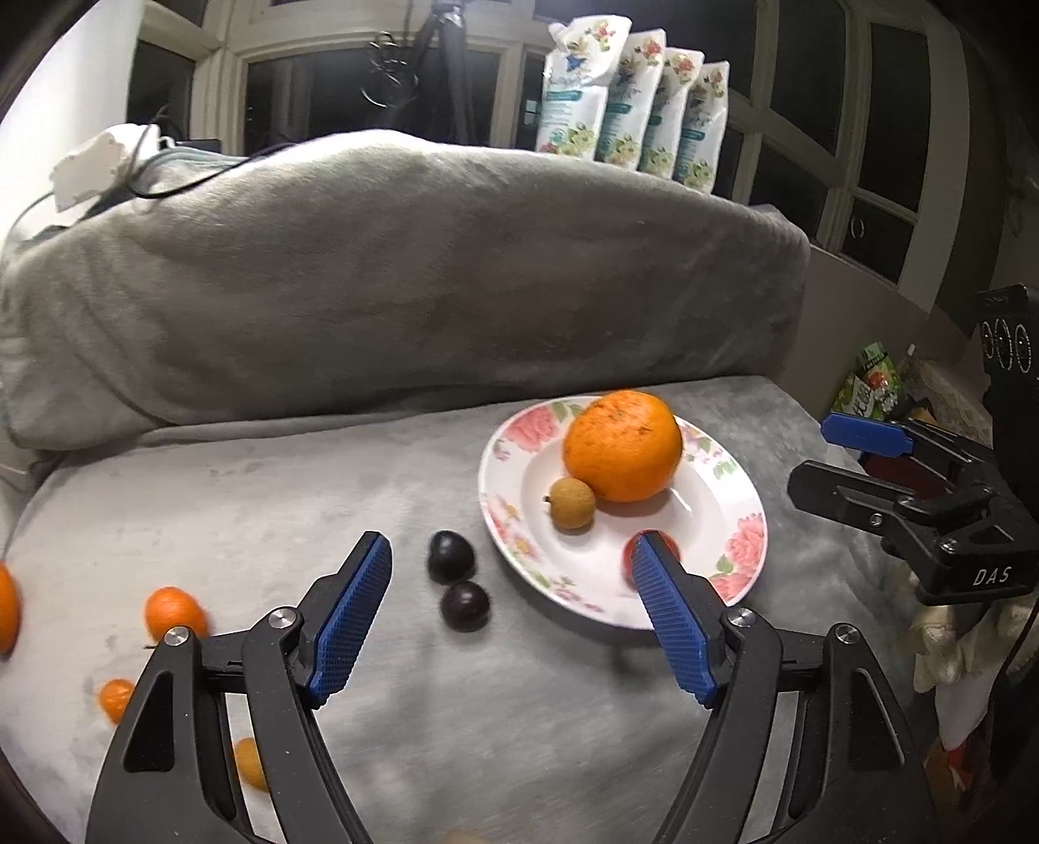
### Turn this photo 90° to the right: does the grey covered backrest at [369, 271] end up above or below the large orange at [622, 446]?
Above

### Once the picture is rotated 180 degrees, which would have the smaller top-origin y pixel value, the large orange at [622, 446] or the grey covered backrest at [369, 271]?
The large orange

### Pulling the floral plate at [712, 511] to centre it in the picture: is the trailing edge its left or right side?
Right

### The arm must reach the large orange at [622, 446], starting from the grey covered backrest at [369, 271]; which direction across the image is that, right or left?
Right

